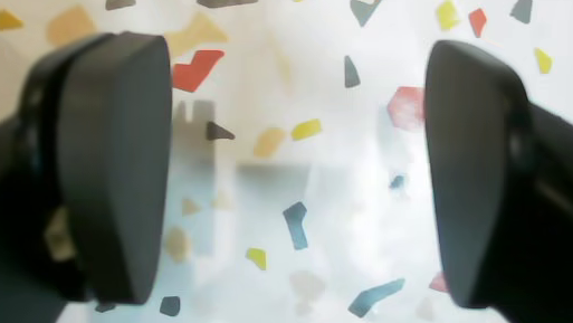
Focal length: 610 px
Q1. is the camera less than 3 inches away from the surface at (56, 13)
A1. no

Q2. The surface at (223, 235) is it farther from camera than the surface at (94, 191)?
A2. yes

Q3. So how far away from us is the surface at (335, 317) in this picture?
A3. 7.8 inches

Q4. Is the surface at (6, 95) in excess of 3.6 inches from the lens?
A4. yes

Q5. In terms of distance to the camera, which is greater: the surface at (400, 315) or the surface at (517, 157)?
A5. the surface at (400, 315)

